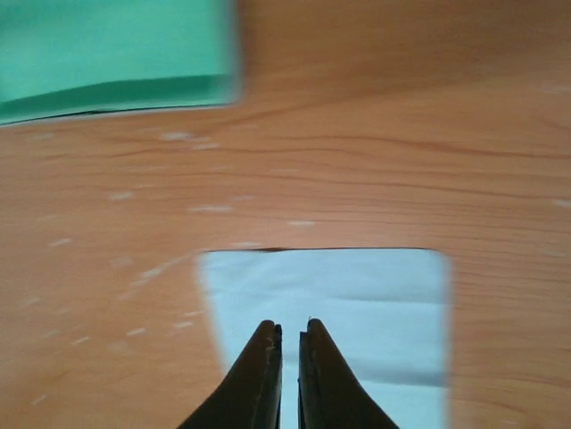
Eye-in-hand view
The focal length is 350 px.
Prompt: Distance from the spot at pixel (430,87) to the spot at pixel (557,21), in cm?
Response: 4.6 centimetres

Prompt: How far is the spot at pixel (509,404) located from the spot at pixel (137,389), in cm?
Response: 25.5 centimetres or so.

Prompt: From the spot at pixel (75,71), how far is the spot at pixel (449,277), in cm?
Response: 22.2 centimetres

